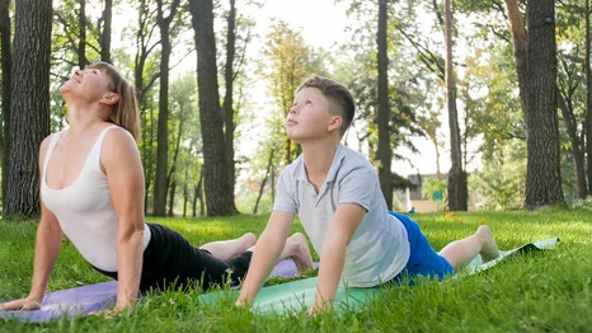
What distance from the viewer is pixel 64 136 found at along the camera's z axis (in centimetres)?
389

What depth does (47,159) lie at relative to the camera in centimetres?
384

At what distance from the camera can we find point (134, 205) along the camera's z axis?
3.48m

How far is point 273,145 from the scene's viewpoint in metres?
41.8

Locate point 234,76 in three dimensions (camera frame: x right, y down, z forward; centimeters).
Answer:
(-282, -409, 2800)

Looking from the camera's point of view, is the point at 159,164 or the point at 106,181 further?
the point at 159,164

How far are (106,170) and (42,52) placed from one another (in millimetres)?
6813

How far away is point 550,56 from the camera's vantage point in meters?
13.1

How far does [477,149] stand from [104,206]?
38421 mm

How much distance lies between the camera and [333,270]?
10.4 feet

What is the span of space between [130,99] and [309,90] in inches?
46.9

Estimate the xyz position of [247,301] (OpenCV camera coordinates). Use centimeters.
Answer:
(-24, 67, 306)

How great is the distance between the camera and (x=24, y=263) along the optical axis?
18.0 feet

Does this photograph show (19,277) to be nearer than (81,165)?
No

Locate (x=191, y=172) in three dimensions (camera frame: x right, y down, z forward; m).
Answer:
(-8.77, 0.48, 51.21)

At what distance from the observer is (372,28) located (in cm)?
2526

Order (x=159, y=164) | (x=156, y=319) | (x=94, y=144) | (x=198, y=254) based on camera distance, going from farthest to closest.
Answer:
(x=159, y=164) → (x=198, y=254) → (x=94, y=144) → (x=156, y=319)

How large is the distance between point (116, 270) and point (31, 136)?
6114 mm

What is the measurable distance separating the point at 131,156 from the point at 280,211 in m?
0.94

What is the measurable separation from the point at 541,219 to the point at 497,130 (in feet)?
84.0

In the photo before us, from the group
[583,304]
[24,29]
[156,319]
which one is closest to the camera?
[583,304]

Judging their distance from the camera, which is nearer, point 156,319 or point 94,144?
point 156,319

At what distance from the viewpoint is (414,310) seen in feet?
9.19
